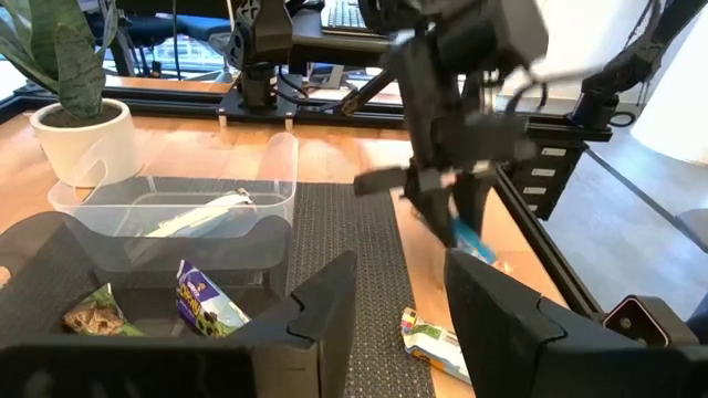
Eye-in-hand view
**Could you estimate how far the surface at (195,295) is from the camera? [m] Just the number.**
0.280

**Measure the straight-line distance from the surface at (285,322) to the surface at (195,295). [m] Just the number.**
0.251

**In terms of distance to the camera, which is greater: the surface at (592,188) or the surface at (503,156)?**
surface at (592,188)

